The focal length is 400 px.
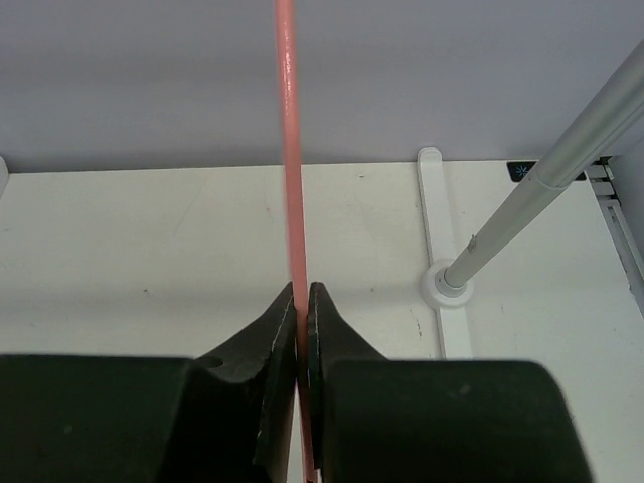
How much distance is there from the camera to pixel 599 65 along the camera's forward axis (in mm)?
427

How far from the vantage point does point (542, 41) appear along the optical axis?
1.288 feet

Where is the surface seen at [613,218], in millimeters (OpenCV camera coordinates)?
(416, -41, 558)

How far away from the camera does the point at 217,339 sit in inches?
17.37

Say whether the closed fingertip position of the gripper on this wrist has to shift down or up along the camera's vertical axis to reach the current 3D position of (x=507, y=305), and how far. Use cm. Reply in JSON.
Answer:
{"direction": "down", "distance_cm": 5.3}

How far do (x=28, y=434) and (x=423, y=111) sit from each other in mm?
497

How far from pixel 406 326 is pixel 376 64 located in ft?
0.95

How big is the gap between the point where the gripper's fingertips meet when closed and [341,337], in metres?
0.06

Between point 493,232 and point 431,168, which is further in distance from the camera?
point 431,168

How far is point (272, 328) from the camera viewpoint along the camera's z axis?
0.10 m

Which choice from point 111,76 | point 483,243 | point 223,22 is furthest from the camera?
point 111,76

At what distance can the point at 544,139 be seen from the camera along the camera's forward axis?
0.54 metres

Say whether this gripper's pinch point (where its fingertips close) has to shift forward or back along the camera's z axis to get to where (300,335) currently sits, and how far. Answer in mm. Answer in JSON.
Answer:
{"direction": "back", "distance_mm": 47}

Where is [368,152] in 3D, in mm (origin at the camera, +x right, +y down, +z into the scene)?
(63, -129, 536)

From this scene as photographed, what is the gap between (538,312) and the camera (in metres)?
0.47

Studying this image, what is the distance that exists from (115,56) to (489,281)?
479 mm

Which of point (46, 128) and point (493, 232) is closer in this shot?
point (493, 232)

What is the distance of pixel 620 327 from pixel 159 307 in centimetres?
54.7

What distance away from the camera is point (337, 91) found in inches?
17.22

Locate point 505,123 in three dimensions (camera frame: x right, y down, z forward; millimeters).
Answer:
(234, -159, 500)

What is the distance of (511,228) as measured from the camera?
0.29m

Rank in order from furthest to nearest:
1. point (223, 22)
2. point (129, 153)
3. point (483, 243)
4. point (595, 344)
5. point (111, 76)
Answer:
point (129, 153)
point (595, 344)
point (111, 76)
point (223, 22)
point (483, 243)

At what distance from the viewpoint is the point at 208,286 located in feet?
1.52

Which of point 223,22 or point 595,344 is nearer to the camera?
point 223,22

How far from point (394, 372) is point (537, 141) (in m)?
0.60

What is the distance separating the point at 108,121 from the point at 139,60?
106 mm

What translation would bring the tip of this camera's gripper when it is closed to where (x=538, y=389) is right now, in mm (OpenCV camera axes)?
(26, -4, -114)
